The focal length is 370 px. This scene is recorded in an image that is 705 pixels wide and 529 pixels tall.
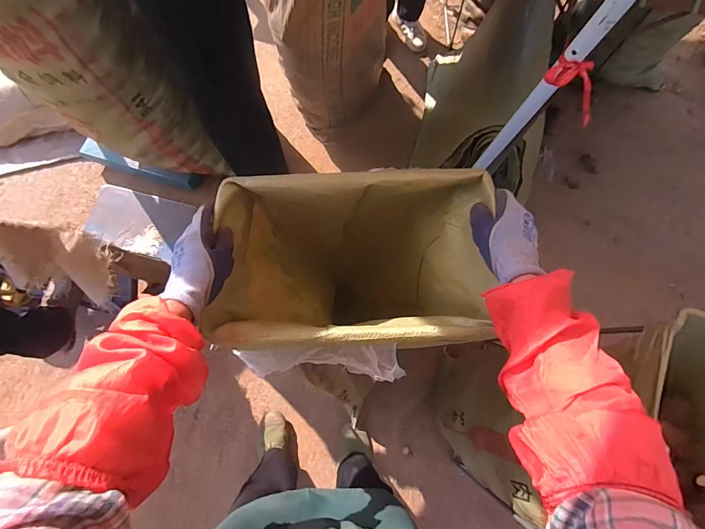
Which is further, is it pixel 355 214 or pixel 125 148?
pixel 125 148

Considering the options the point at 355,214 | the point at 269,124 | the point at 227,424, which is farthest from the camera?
the point at 227,424

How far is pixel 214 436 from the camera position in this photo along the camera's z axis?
1.209 metres

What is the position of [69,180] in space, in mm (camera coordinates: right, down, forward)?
(-1124, -336, 1476)

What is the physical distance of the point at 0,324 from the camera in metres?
1.019

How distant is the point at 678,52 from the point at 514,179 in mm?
1417

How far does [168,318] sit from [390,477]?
1050 millimetres

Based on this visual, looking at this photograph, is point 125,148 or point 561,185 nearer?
point 125,148

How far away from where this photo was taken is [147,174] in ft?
4.628

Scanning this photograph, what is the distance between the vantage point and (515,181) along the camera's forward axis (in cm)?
109.6

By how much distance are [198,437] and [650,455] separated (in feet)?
4.114

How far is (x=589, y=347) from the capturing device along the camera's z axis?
33.3 centimetres

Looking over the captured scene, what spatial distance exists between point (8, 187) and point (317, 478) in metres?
1.630

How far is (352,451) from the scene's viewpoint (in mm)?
1136

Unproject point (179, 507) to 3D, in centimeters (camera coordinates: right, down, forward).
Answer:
(-52.1, 73.4, 113.3)

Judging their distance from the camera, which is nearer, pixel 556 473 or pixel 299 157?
pixel 556 473

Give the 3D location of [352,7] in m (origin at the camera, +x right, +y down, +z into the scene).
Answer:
(0.000, -0.668, 0.940)

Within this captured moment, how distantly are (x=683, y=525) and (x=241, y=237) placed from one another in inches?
21.13

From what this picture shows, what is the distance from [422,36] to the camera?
1.556m

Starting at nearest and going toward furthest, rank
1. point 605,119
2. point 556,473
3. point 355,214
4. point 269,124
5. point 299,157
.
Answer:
point 556,473, point 355,214, point 269,124, point 299,157, point 605,119

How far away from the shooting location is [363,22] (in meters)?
1.034

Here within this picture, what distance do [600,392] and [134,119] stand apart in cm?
124.6

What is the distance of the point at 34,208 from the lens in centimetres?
142.5
